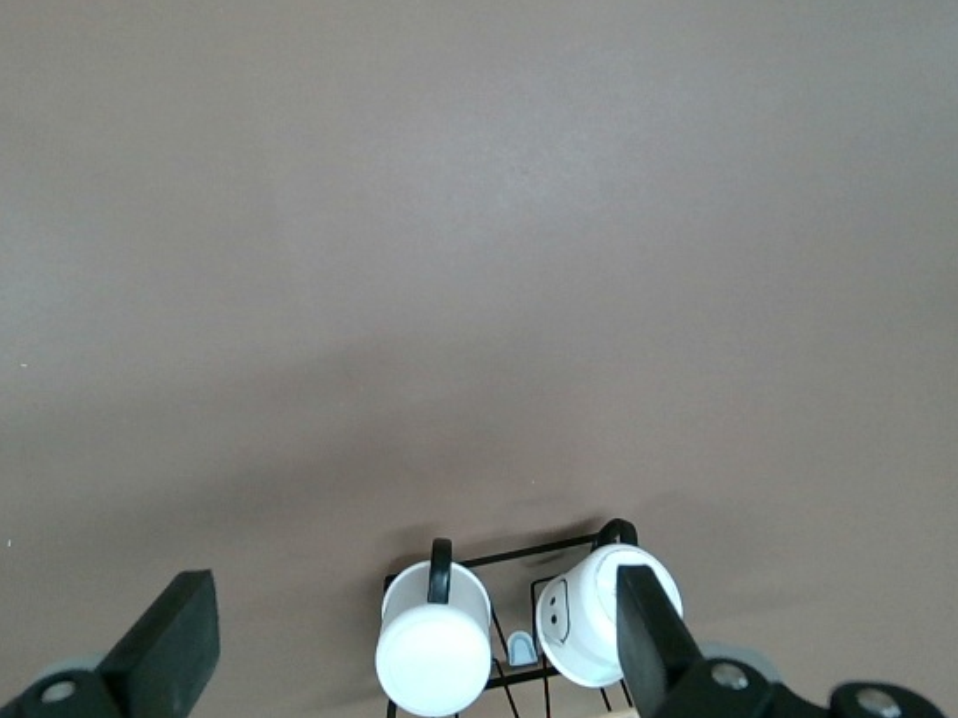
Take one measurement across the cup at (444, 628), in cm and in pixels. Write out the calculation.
Real size ≈ 7.8 cm
Opposite edges: (382, 628), (487, 628)
Size in pixels = 487 - 382 = 105 px
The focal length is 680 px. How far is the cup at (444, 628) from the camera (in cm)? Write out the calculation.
Depth = focal length · real size / size in pixels = 680 · 7.8 / 105 = 50.5 cm
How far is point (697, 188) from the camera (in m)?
0.614
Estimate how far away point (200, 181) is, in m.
0.597
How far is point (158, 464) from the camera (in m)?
0.632
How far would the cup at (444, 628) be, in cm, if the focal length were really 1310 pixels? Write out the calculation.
Depth = focal length · real size / size in pixels = 1310 · 7.8 / 105 = 97.3 cm
